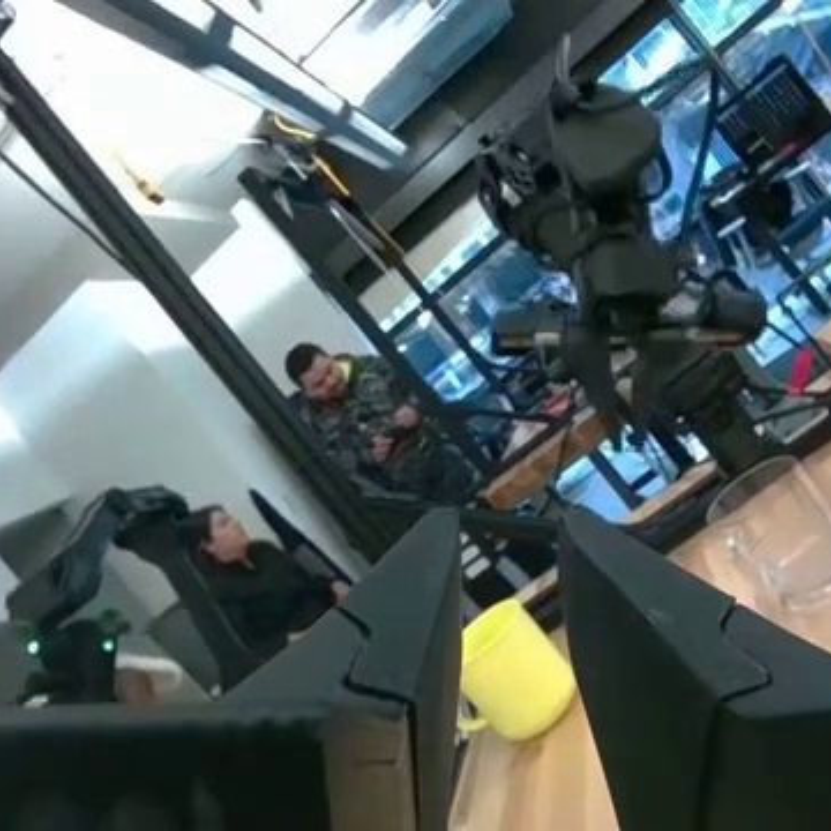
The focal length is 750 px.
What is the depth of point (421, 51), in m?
3.836
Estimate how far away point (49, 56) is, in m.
2.672
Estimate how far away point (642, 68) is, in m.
4.067
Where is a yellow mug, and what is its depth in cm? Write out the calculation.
Position in the image: (518, 668)
Edge pixels: (518, 601), (518, 742)
Apparent span = 742 - 601 = 141 px
Actual span: about 11.4 cm
Distance from the camera = focal length * actual span / apparent span = 750 * 11.4 / 141 = 60.6 cm
